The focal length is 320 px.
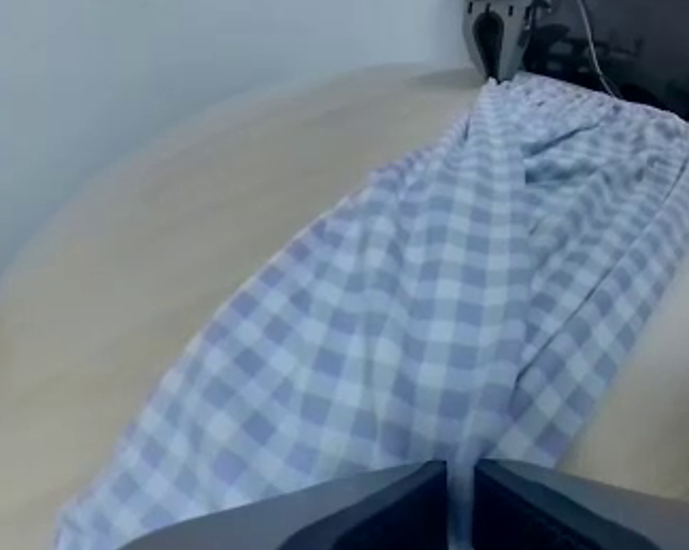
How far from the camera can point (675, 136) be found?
0.651 feet

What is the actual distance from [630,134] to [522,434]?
30.0 centimetres

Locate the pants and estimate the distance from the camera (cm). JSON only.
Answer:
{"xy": [458, 291], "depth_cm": 14.5}

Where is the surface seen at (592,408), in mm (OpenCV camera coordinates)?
(99, 56, 99)

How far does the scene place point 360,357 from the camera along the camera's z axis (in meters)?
0.140

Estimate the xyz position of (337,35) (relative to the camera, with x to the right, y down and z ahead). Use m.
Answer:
(-0.070, -0.760, 0.942)

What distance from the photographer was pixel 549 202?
0.570 feet

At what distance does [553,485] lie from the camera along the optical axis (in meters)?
0.064

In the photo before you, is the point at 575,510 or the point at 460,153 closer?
the point at 575,510

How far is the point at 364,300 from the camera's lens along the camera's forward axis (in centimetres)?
16.0

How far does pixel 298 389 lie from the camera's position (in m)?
0.141

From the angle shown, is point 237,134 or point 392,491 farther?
point 237,134

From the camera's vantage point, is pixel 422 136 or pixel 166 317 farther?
pixel 422 136

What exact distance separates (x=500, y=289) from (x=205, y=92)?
97.4cm

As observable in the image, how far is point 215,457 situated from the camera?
13.3cm

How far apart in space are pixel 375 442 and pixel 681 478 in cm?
13.3

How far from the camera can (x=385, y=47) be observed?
3.443ft

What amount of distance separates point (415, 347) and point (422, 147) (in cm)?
20.2
